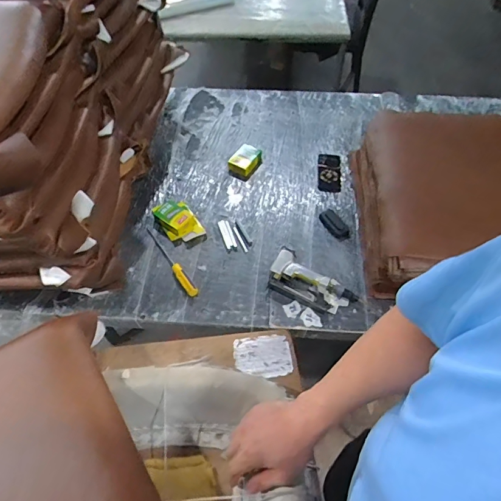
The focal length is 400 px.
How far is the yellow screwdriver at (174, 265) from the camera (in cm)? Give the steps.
Edge pixels: (146, 228), (196, 296)
Physical size parallel to the image plane ≈ 24.7 cm
Size in the image = √((196 − 146)² + (296 − 228)²) = 84 px
Depth = focal length × physical size ÷ size in the image = 400 × 24.7 ÷ 84 = 117.6 cm
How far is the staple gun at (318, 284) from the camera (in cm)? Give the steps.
Edge pixels: (281, 249), (357, 301)
Physical size parallel to the image plane ≈ 25.9 cm
Size in the image = √((357 − 281)² + (301 − 249)²) = 92 px
Depth = focal length × physical size ÷ size in the image = 400 × 25.9 ÷ 92 = 112.6 cm
